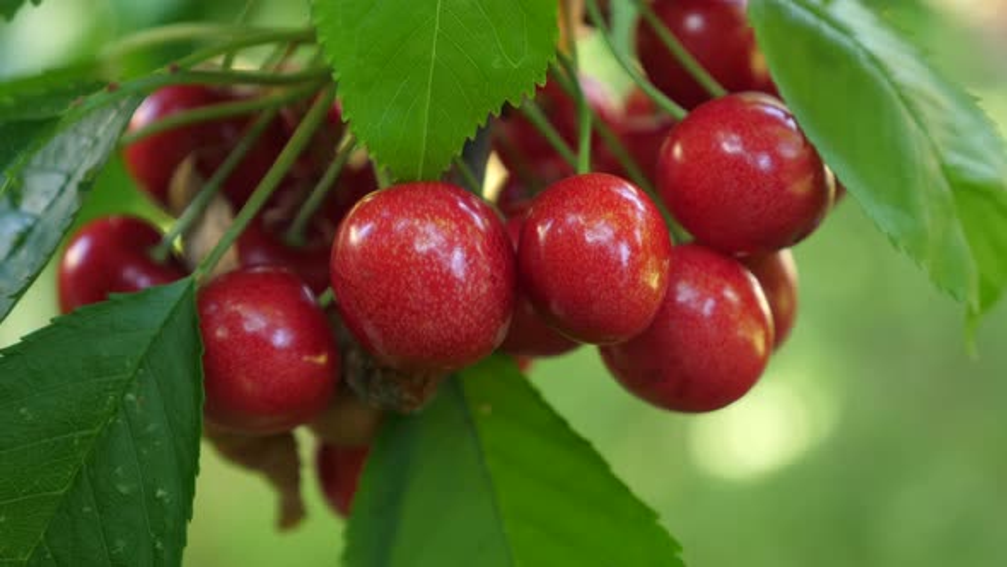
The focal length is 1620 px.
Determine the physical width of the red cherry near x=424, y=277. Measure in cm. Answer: 2.3 cm
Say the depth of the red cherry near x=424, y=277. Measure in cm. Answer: 19.2 cm
